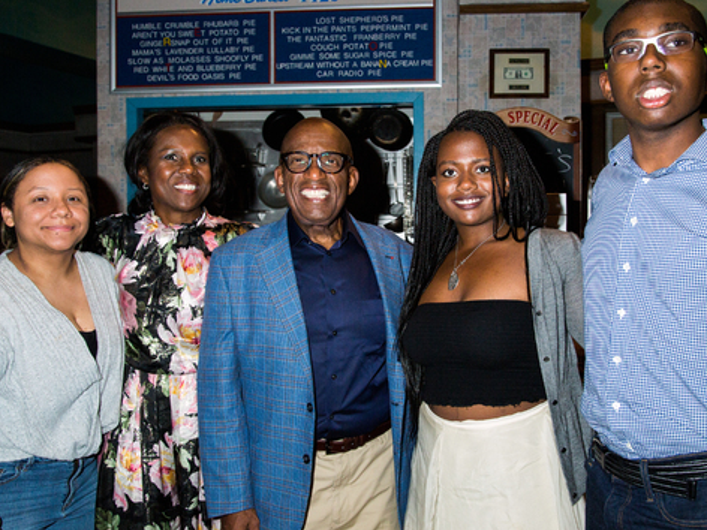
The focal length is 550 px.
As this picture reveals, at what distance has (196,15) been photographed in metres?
3.54

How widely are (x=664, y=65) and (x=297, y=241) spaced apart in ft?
3.80

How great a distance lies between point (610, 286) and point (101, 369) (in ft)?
4.73

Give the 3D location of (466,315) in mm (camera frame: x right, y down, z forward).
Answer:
(314, 139, 1527)

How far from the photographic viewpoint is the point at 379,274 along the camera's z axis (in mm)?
1827

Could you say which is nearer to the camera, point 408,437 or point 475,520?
point 475,520

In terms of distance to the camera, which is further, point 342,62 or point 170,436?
point 342,62

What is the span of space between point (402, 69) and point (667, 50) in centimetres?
243

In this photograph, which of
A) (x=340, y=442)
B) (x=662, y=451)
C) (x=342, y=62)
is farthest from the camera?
(x=342, y=62)

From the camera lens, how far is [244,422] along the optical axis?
5.69 feet

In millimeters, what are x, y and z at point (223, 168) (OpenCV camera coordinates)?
(-519, -388, 2236)

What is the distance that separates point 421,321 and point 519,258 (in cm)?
34

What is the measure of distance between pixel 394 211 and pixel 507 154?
7.80 ft

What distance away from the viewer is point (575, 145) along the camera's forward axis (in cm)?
342

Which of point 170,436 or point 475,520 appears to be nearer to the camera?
point 475,520

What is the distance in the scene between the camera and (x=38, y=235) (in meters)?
1.61

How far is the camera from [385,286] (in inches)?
71.3

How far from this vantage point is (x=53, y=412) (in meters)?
1.55

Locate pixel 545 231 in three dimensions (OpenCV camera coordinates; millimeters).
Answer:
(557, -97, 1582)

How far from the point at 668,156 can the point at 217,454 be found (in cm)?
144

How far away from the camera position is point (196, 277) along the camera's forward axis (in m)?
1.92

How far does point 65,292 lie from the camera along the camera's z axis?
1694mm

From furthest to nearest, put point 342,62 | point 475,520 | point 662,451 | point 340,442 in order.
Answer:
point 342,62 → point 340,442 → point 475,520 → point 662,451
